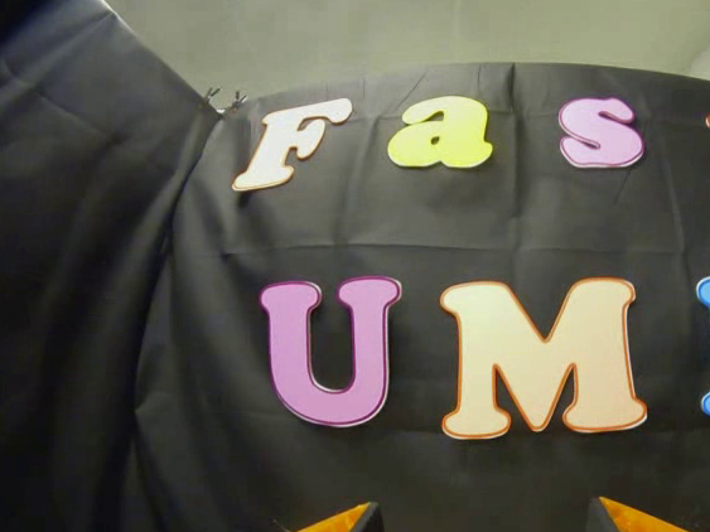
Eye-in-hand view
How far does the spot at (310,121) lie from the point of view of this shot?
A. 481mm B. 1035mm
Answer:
B. 1035mm
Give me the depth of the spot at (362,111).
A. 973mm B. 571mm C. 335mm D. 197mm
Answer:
A. 973mm
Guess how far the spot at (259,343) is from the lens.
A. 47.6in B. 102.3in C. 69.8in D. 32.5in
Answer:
D. 32.5in
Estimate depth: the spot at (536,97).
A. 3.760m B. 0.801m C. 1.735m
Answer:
B. 0.801m
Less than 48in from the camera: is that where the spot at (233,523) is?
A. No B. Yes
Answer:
B. Yes
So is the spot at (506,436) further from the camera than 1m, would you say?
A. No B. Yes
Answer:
A. No
